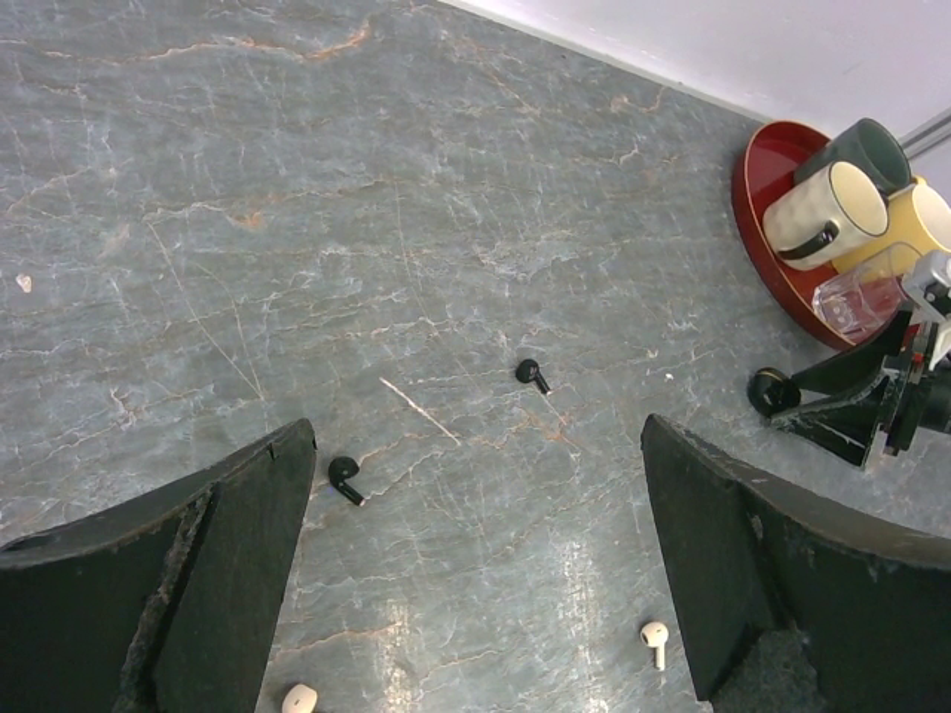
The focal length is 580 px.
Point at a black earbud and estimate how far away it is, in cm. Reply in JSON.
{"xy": [342, 468], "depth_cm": 34.6}
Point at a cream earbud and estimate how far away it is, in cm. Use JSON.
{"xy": [656, 635], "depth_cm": 40.0}
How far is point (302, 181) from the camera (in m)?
0.404
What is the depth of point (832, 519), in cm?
8.6
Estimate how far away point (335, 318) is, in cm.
38.2
